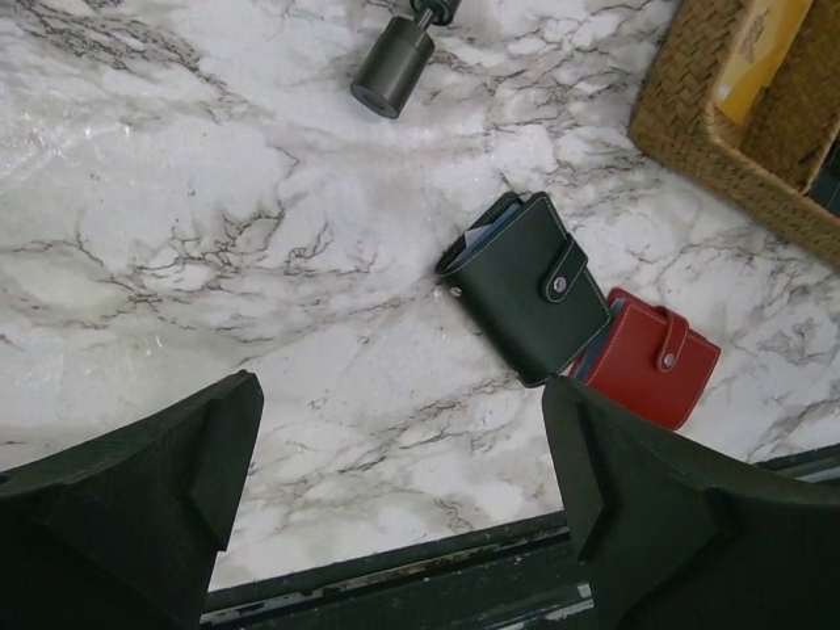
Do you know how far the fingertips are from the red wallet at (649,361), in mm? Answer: 262 millimetres.
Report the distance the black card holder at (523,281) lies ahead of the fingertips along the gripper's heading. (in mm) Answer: 133 millimetres.
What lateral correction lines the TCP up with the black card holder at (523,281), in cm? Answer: Right: 6.5 centimetres.
